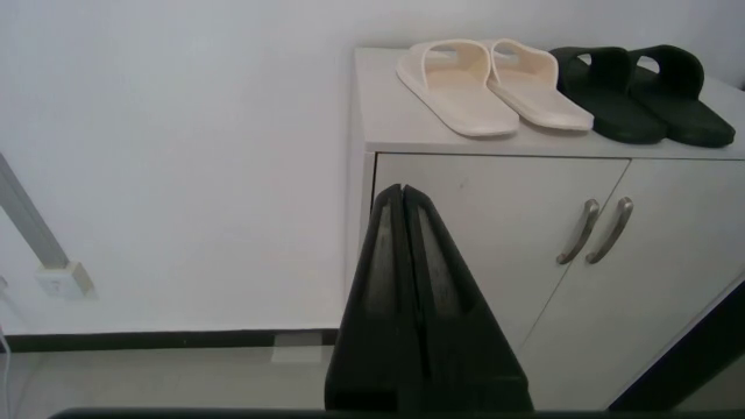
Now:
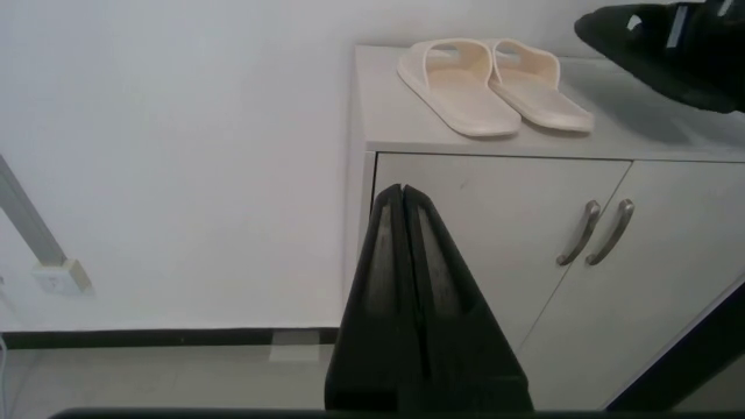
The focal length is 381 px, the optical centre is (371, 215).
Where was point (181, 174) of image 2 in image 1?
[182, 176]
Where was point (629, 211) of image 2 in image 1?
[628, 209]
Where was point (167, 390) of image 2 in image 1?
[169, 392]
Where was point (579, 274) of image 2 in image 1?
[579, 272]
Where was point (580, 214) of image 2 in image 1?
[579, 213]
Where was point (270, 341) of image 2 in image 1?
[272, 343]
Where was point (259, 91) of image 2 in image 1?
[259, 93]
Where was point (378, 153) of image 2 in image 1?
[378, 153]
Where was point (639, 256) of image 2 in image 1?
[639, 254]
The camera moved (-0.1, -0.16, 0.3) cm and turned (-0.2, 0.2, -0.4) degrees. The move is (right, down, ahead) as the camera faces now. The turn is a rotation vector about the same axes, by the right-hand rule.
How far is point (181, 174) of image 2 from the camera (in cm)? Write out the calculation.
Same point in image 1: (182, 176)
Lens distortion: small
Without the rotation = (182, 176) rotated by (0.2, -0.2, 0.4) degrees = (181, 173)
Disparity in y = 173 - 174 = -1 px, too small to triangulate
Estimated depth: about 66.4 cm
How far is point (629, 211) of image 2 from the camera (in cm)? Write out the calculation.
Same point in image 1: (628, 209)
Lens distortion: small
Without the rotation = (628, 209) rotated by (0.2, -0.2, 0.4) degrees = (626, 209)
Disparity in x = 626 - 629 = -3 px, too small to triangulate
Estimated depth: about 40.5 cm
